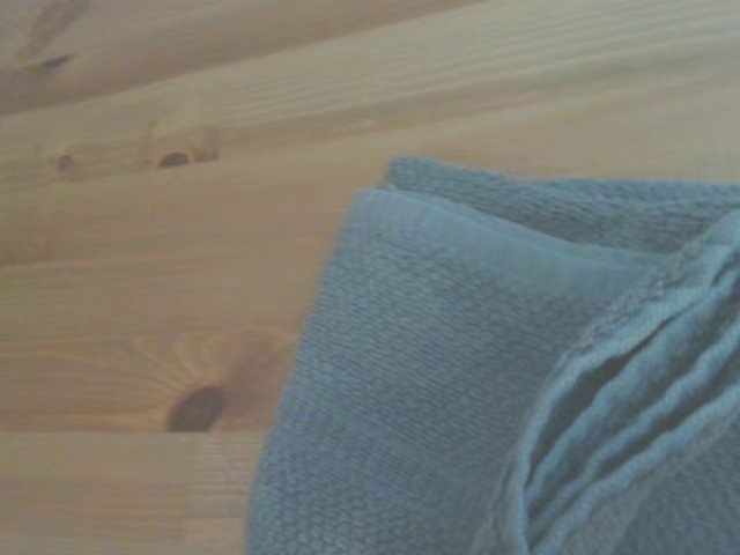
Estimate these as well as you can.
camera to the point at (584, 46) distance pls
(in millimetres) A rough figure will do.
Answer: 314
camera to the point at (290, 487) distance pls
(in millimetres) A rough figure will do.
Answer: 231
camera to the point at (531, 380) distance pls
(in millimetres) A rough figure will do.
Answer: 214
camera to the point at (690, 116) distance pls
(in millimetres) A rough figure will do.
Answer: 284
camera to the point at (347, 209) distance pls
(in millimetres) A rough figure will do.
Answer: 323
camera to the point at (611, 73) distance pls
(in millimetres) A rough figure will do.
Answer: 305
